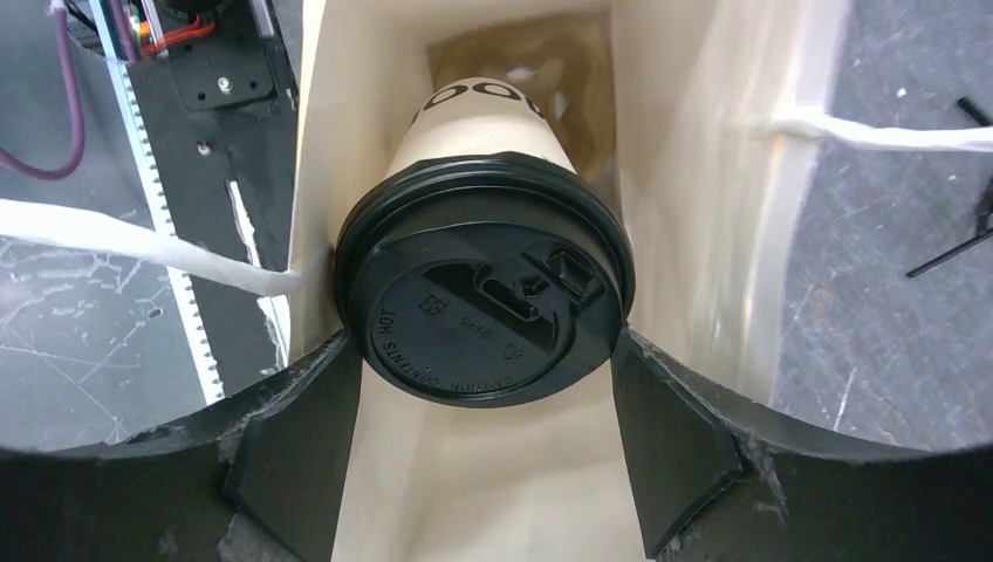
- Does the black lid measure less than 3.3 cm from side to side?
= Nope.
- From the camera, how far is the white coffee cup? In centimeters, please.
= 14.9
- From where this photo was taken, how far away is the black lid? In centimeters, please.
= 12.9
